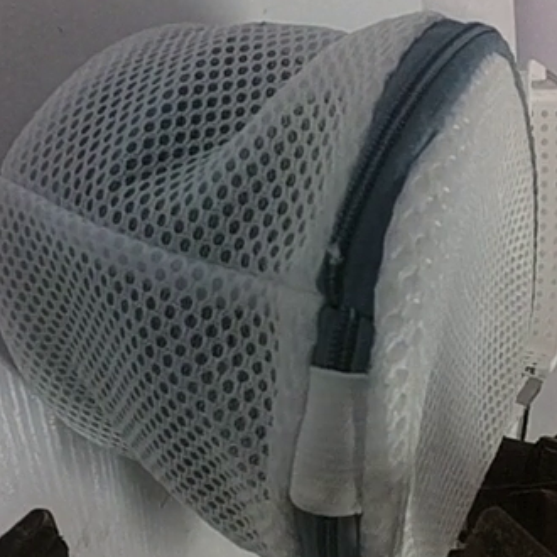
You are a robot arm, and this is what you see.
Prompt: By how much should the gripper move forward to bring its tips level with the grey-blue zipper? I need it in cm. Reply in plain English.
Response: 3.9cm forward.

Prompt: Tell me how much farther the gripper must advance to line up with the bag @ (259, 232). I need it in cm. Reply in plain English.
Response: It's 2.8cm.

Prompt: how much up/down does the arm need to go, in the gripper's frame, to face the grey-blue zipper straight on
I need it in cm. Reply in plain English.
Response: Offset is 7.5cm up.

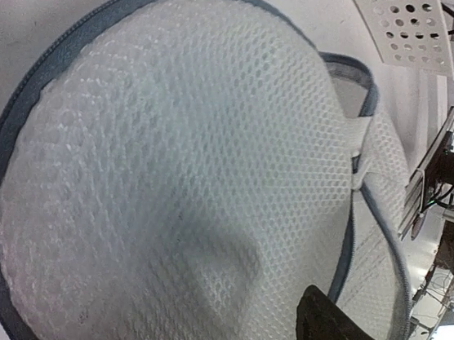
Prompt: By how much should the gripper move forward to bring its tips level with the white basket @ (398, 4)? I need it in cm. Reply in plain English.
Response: 15.3cm forward.

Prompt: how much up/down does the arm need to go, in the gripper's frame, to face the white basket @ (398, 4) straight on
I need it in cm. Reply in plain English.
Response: Offset is 13.1cm up.

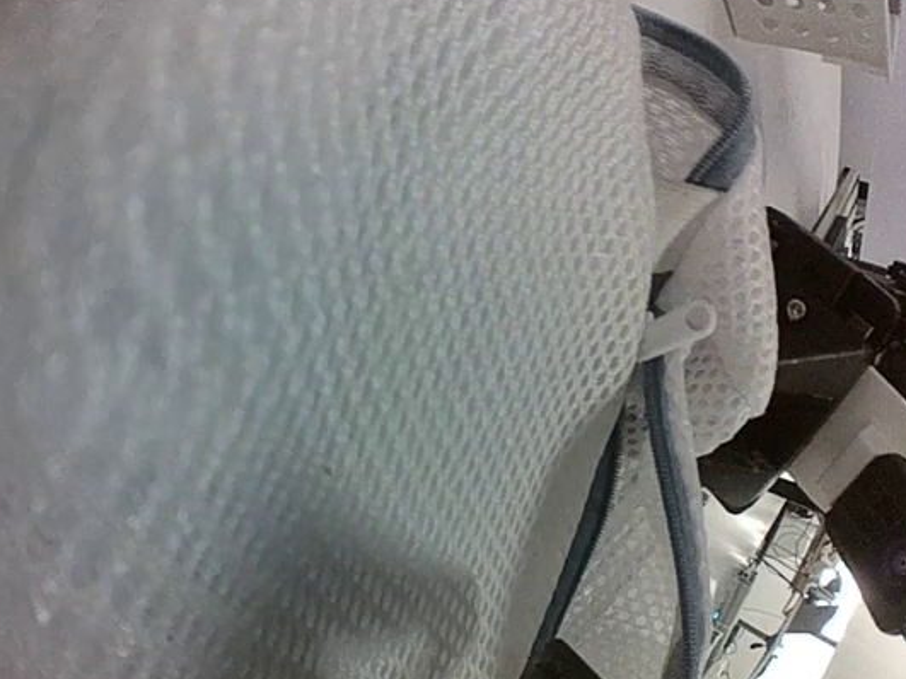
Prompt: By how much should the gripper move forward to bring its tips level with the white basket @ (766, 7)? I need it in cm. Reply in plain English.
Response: 18.1cm forward.

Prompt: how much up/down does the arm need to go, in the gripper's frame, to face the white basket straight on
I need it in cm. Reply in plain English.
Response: Offset is 16.0cm up.

